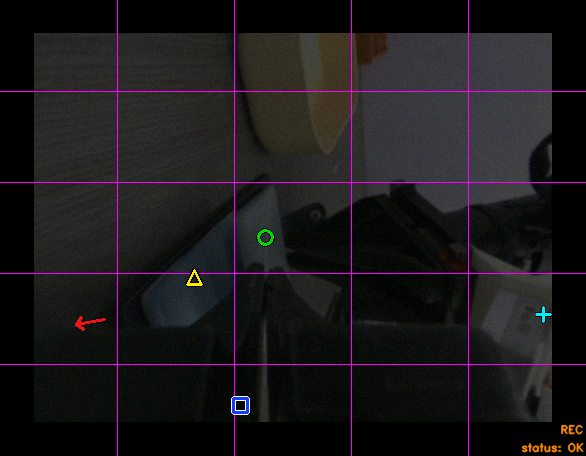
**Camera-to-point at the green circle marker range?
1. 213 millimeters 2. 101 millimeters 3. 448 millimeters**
1. 213 millimeters

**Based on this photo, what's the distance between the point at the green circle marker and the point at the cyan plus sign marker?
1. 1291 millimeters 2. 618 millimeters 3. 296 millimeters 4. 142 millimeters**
4. 142 millimeters

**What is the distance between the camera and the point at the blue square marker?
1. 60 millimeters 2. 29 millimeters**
1. 60 millimeters

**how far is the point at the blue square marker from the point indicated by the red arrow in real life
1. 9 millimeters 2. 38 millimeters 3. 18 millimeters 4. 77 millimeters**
4. 77 millimeters

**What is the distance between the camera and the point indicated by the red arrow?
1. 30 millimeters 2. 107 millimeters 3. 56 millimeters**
2. 107 millimeters

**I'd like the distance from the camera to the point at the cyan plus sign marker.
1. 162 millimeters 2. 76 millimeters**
1. 162 millimeters

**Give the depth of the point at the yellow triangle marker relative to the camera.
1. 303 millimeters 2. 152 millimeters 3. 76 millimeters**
2. 152 millimeters

